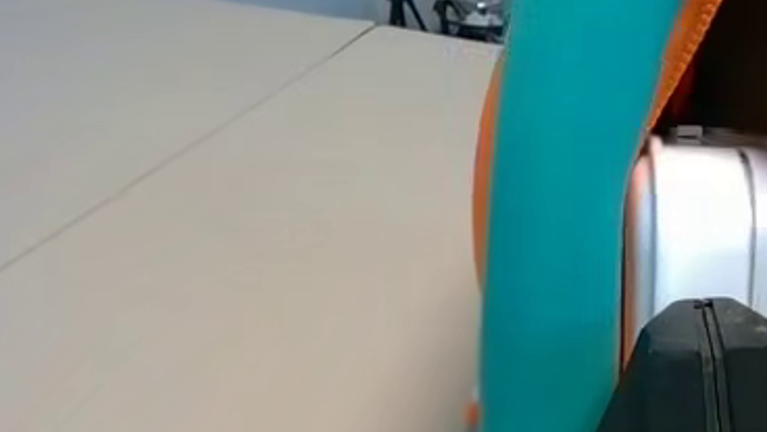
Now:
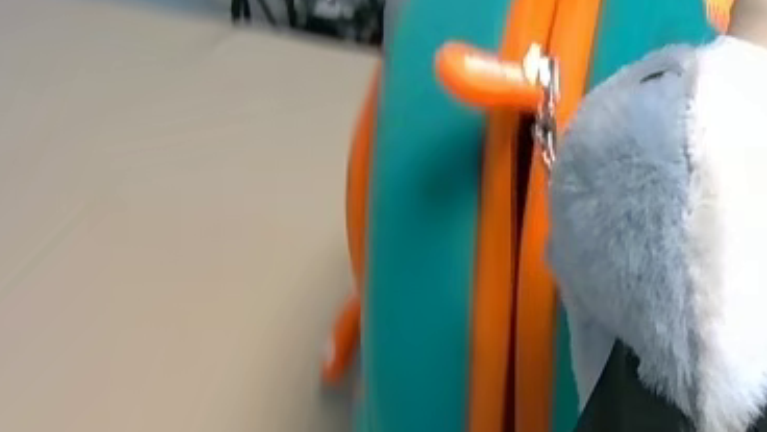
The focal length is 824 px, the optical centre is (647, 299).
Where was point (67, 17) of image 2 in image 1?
[214, 25]
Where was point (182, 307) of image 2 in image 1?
[299, 343]
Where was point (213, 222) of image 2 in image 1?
[341, 241]
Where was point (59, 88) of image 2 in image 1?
[197, 96]
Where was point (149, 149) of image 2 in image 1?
[279, 159]
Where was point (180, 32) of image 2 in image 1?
[322, 35]
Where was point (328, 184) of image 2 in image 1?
[468, 196]
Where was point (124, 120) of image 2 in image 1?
[257, 128]
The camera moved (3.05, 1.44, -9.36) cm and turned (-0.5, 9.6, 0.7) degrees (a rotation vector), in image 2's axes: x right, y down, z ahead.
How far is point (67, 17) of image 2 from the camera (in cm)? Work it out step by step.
Same point in image 1: (214, 25)
Lens distortion: too large to triangulate
Depth by eye ≈ 67.6 cm
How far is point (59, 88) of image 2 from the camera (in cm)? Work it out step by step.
Same point in image 1: (197, 96)
Lens distortion: too large to triangulate
Depth by eye ≈ 58.1 cm
